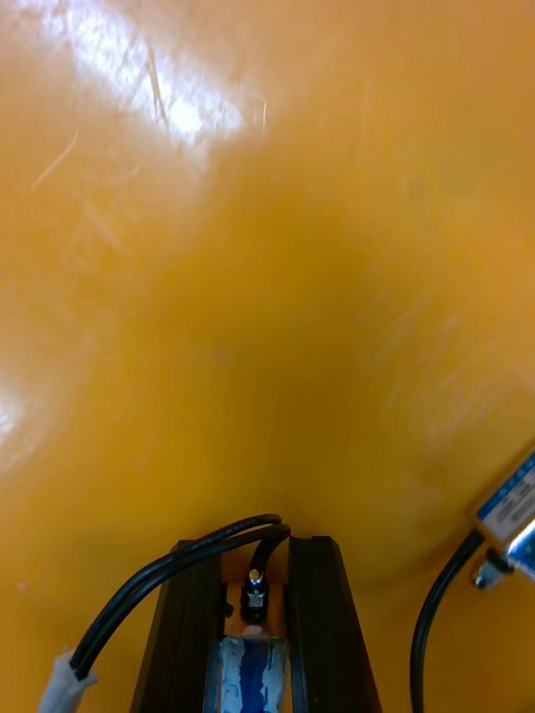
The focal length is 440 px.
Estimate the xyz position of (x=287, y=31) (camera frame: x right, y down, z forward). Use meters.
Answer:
(0.005, -0.053, 0.073)

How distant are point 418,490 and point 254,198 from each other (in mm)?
73

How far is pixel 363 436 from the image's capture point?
0.095 meters

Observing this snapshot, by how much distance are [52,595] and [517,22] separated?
0.153 m

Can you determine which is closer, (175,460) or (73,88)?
(73,88)

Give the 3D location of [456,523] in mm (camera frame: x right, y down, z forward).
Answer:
(47, 42, 102)

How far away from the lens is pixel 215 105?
0.076m

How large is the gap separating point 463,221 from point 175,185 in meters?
0.054

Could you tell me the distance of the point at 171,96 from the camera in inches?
2.99

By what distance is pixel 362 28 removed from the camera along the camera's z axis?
7.3 centimetres

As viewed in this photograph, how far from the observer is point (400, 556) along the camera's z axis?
0.104 m

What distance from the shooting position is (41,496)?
98mm

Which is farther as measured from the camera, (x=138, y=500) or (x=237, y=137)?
(x=138, y=500)

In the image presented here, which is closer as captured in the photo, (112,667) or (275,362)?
(275,362)

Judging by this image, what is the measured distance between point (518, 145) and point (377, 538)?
3.44 inches

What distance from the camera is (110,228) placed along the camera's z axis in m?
0.082

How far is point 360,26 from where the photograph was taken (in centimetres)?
7.3

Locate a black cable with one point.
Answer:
(144, 584)
